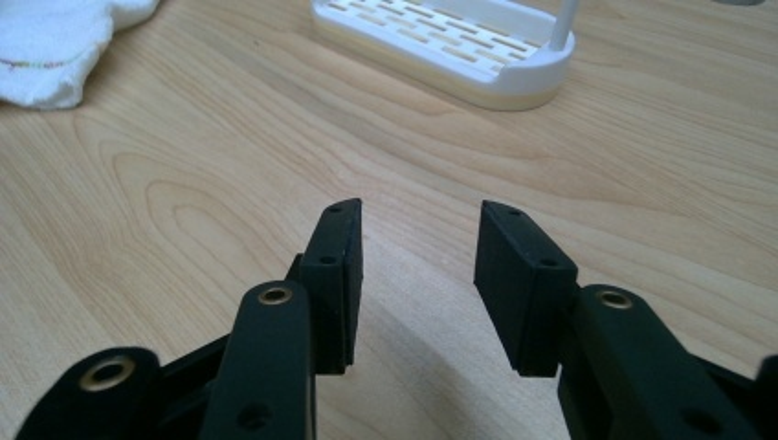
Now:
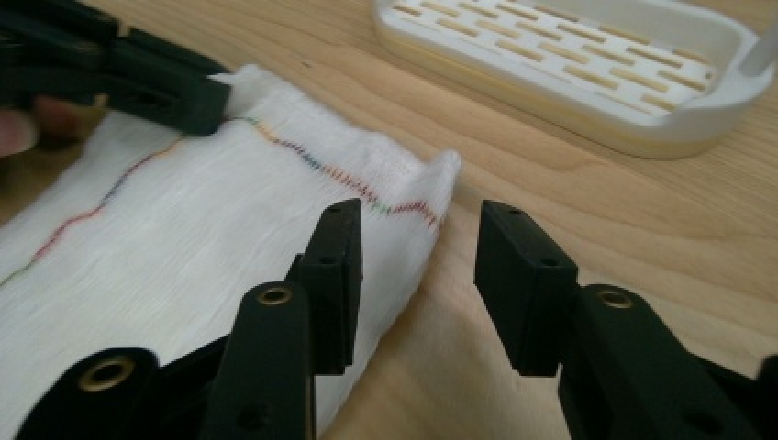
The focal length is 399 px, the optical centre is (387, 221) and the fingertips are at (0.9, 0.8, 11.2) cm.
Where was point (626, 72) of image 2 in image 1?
[486, 52]
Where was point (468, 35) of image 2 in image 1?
[379, 25]
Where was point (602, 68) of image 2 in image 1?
[470, 49]
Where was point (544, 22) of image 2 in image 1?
[436, 19]
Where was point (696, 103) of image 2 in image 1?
[515, 64]
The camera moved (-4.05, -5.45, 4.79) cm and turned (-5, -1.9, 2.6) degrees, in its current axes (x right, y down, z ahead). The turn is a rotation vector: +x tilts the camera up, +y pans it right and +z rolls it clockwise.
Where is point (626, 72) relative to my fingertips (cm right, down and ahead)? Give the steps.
Same point in image 1: (486, 52)
Lens distortion: small
Without the rotation = (486, 52) rotated by (5, 1.9, -2.6) degrees = (496, 3)
Disparity in x = 496 - 626 = -130 px
Pixels from centre = 496 - 387 = 109 px
Depth = (focal length · move right - pixels from centre · move ahead) / disparity = (399 · (-4.05) - 109 · 4.79) / (-130) = (-1615.95 - 522.11) / (-130) = -2138.06 / (-130) = 16.4 cm
Right of the camera = (x - centre x) · depth / focal length = (626 - 387) · 16.4 / 399 = 9.8 cm
Down from the camera = (y - centre y) · depth / focal length = (72 - 221) · 16.4 / 399 = -6.1 cm
From the fingertips = (right, down, depth) - fingertips = (9.8, -6.1, 16.4) - (0.9, 0.8, 11.2) = (8.9, -6.9, 5.2) cm
Would the fingertips close on that exact spot? no
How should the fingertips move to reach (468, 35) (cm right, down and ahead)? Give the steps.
Same point in image 1: (379, 25)
Lens distortion: small
Without the rotation = (379, 25) rotated by (5, 1.9, -2.6) degrees = (382, -20)
Disparity in x = 382 - 468 = -86 px
Pixels from centre = 382 - 387 = -5 px
Depth = (focal length · move right - pixels from centre · move ahead) / disparity = (399 · (-4.05) - (-5) · 4.79) / (-86) = (-1615.95 - (-23.95)) / (-86) = -1592 / (-86) = 18.5 cm
Right of the camera = (x - centre x) · depth / focal length = (468 - 387) · 18.5 / 399 = 3.8 cm
Down from the camera = (y - centre y) · depth / focal length = (35 - 221) · 18.5 / 399 = -8.6 cm
From the fingertips = (right, down, depth) - fingertips = (3.8, -8.6, 18.5) - (0.9, 0.8, 11.2) = (2.9, -9.4, 7.3) cm
Would the fingertips close on that exact spot? no
